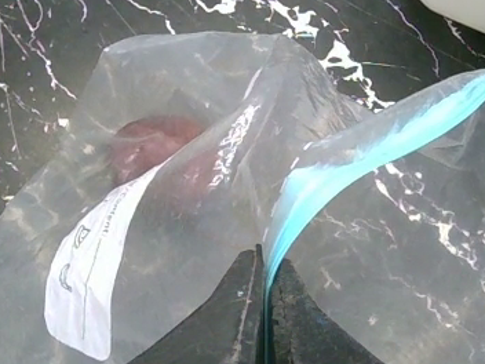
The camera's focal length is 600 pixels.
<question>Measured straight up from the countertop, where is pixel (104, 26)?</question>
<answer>It's 0.0 cm up.</answer>
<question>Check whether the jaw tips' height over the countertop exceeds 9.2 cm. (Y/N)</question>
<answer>Y</answer>
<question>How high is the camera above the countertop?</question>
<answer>The camera is at 34.4 cm.</answer>
